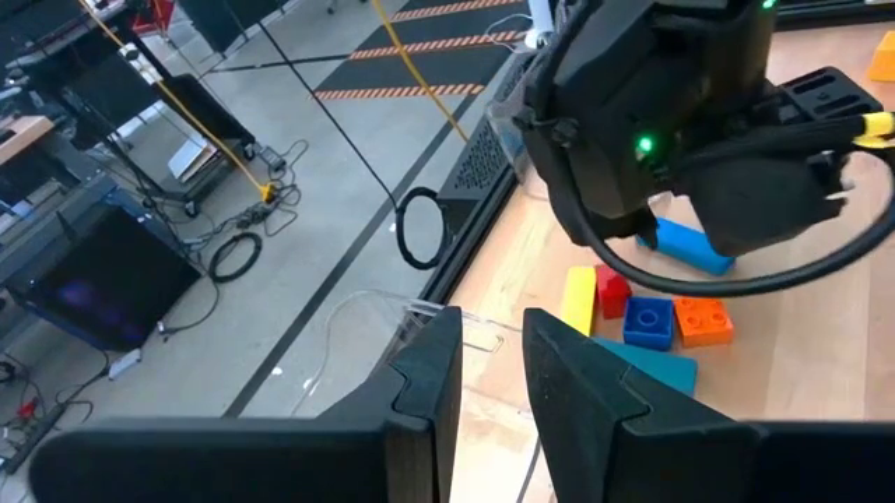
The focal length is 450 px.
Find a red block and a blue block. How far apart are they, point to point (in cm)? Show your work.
Red block: pixel (613, 291), depth ≈ 34.5 cm
Blue block: pixel (648, 330), depth ≈ 32.6 cm
Gap in the image plane ≈ 3.3 cm
Depth gap = 34.5 - 32.6 = 1.9 cm
Distance = sqrt(gap in the image plane^2 + depth gap^2) = sqrt(3.3^2 + 1.9^2) = 3.8 cm
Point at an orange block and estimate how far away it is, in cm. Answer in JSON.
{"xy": [704, 320], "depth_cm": 31.5}
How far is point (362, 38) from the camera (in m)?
3.578
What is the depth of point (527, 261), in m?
0.428
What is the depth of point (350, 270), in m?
1.823
